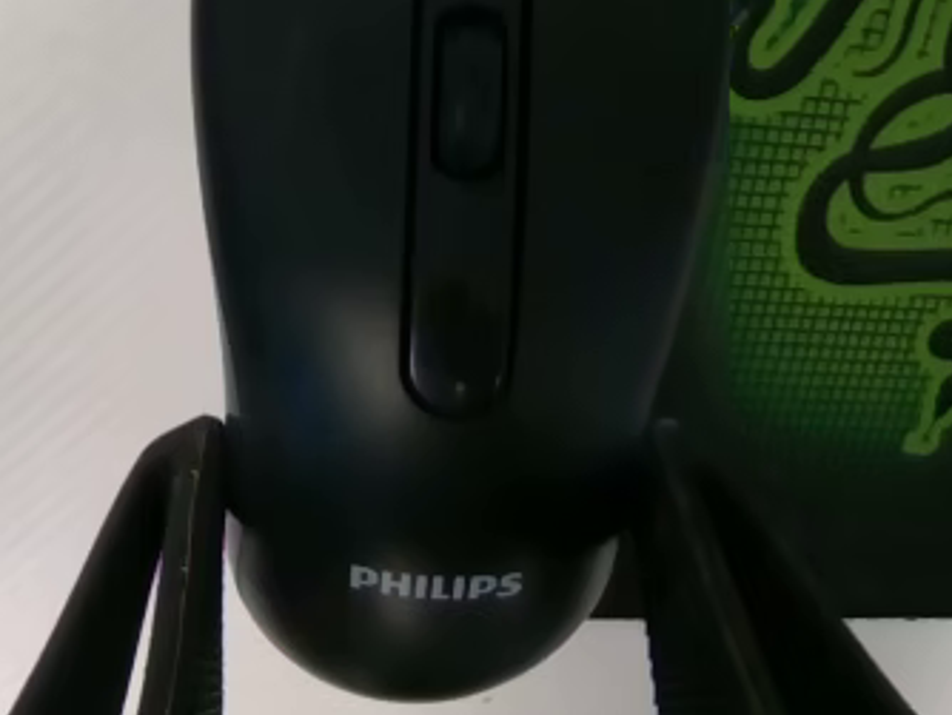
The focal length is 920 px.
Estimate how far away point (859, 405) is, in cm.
24.4
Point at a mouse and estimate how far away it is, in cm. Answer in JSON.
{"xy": [463, 126], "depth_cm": 8.9}
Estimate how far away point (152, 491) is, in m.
0.11
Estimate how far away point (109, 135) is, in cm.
19.6
